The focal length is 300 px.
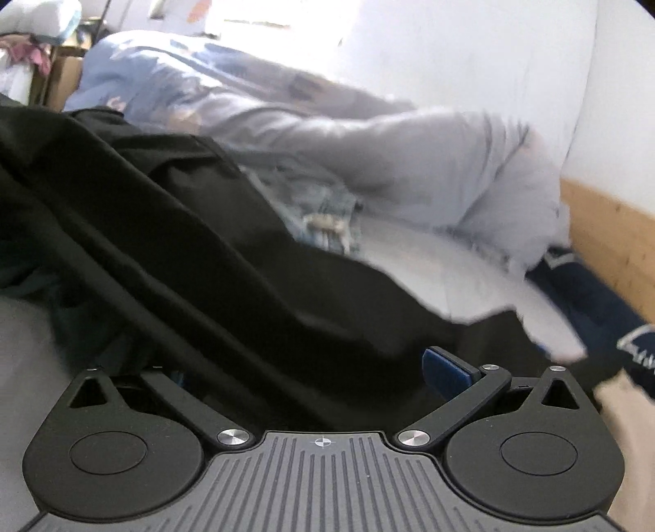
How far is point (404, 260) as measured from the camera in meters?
0.48

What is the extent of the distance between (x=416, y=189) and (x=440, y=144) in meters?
0.12

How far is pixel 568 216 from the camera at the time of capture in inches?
30.34

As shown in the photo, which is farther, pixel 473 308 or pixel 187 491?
pixel 473 308

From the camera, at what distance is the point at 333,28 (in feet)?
3.21

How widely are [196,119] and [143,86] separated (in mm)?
202

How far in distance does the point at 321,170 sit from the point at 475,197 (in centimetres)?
41.6

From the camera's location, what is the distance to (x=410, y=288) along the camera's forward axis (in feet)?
1.27

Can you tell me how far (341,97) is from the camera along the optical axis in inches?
28.04

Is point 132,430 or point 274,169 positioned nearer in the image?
point 132,430

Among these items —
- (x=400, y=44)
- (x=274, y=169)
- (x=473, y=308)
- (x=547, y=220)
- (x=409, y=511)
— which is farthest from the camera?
(x=400, y=44)

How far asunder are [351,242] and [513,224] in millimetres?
550

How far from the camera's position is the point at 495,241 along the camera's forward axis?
0.72 metres

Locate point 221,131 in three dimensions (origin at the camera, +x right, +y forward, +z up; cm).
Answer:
(-19.7, 51.7, 27.7)

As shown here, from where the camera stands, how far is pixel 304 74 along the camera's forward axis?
69.4 cm

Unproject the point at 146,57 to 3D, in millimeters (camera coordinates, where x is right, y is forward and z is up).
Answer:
(-439, 517, 540)

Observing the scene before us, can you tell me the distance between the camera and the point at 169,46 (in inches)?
24.67

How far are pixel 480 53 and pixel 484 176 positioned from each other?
2.479 feet

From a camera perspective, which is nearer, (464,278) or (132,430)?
(132,430)

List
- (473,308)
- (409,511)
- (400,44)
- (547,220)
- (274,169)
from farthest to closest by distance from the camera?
(400,44), (547,220), (274,169), (473,308), (409,511)

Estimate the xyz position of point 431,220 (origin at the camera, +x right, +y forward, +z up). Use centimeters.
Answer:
(25.6, 70.6, 13.5)

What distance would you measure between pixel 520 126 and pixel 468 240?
1.204 feet

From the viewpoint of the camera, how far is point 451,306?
38.7 cm
